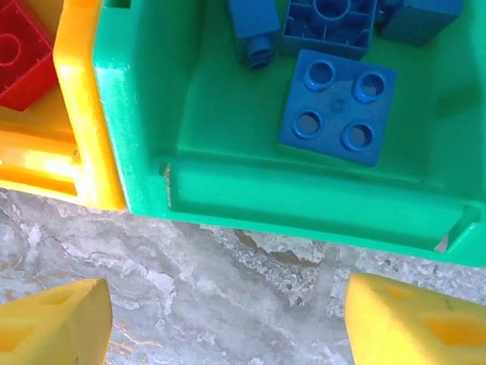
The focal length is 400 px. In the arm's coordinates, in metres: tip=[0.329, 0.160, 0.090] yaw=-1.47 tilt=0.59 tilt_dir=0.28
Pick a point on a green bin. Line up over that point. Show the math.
Green bin: pixel (305, 195)
Where the gripper would land: (247, 253)
Error right in the image ≈ 0.021 m
Error up in the image ≈ 0.023 m
Image right, in the arm's axes = (cos(yaw), sin(yaw)) = (cos(-1.47), sin(-1.47)) = (0.101, -0.995)
Image up, in the arm's axes = (-sin(yaw), cos(yaw)) = (0.995, 0.101)
Move = error right · image right + error up · image up = 0.021 · (0.101, -0.995) + 0.023 · (0.995, 0.101) = (0.025, -0.019) m
New position = tip + move = (0.329, 0.160) + (0.025, -0.019) = (0.354, 0.141) m
Length of the move = √(0.025² + (-0.019)²) = 0.031 m
Lined up to begin with (within 0.02 m)? 0.031 ≥ 0.02, so no
